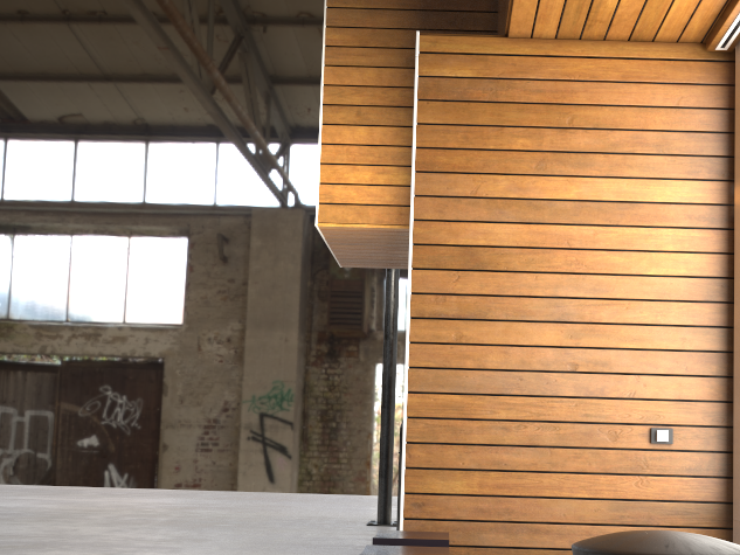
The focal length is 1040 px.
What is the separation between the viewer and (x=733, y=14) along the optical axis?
5.17m

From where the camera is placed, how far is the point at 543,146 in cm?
567

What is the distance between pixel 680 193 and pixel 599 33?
976 mm

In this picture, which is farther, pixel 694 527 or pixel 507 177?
pixel 507 177

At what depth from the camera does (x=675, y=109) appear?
5.65 meters

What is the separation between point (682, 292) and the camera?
216 inches

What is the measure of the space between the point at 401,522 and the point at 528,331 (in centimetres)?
123

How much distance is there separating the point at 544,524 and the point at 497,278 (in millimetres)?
1334

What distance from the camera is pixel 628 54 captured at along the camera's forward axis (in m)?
5.71

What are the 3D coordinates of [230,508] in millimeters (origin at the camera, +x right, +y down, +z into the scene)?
(-1613, 2692, 12027)

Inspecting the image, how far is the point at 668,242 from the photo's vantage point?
553 cm

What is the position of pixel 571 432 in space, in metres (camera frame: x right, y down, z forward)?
(1.07, 0.82, 5.40)

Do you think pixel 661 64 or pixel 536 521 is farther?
pixel 661 64

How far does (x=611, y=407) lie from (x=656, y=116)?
5.30 ft

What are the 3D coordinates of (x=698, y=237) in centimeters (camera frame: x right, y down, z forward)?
(178, -22, 552)

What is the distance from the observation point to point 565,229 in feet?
18.3

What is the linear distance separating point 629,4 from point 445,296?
5.79 feet

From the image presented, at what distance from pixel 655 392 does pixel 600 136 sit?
4.68ft

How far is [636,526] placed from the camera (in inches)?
209

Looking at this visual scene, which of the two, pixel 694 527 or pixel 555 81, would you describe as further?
pixel 555 81

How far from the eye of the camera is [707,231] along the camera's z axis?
5.52 meters
